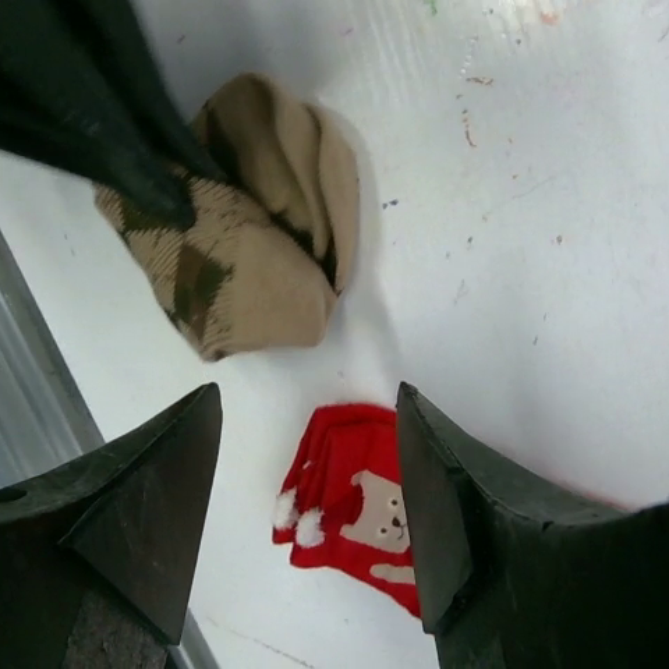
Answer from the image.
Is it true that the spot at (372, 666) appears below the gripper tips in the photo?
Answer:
yes
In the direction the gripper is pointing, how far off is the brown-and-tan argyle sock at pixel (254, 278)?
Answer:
~4.7 centimetres
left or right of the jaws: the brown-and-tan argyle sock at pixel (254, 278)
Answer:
left
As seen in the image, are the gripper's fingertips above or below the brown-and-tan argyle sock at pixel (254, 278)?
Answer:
below
